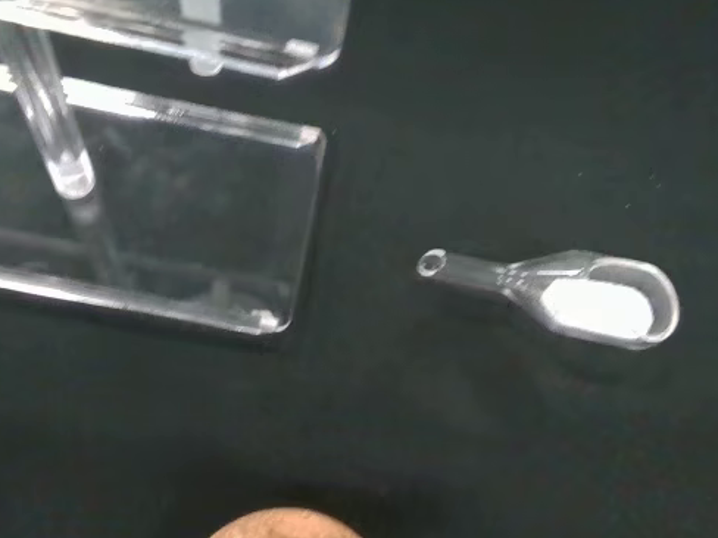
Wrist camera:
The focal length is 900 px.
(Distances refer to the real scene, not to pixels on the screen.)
- Distance (pixel (172,108), pixel (377,47)): 3.9 in
- pixel (527,169) to pixel (318,252) straight line: 4.1 in
- viewer distance to pixel (318,252): 14.9 in
